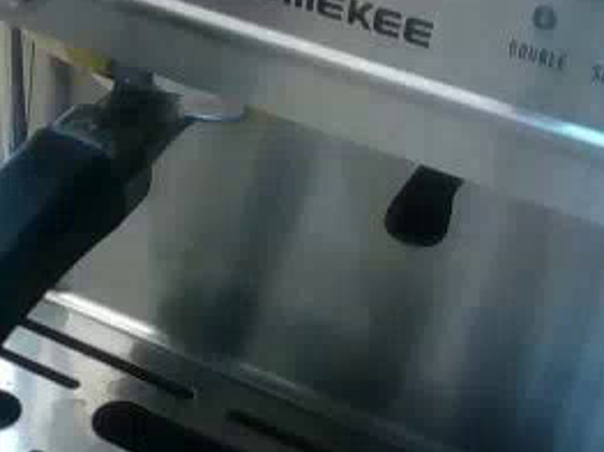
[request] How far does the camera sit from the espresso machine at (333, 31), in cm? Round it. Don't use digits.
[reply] twenty-four centimetres
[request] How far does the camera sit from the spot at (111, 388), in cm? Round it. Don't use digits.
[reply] forty-three centimetres
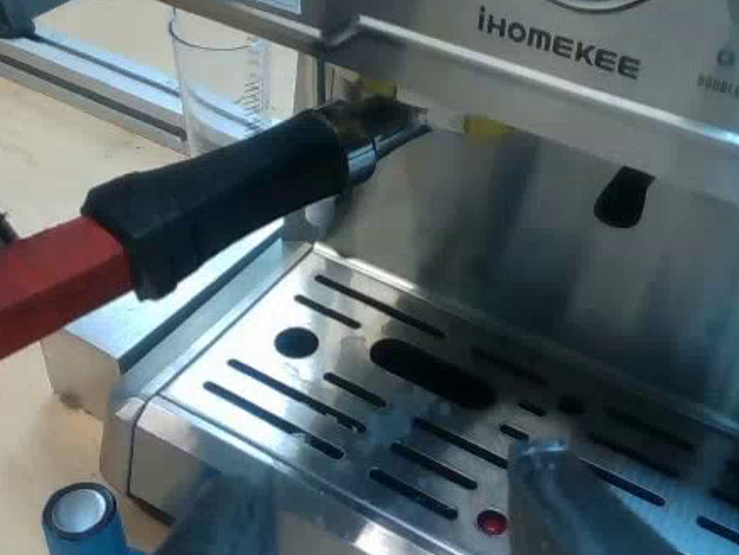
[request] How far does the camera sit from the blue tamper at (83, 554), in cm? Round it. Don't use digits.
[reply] thirty-four centimetres
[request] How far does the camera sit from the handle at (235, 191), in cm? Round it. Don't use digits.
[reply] twenty-nine centimetres
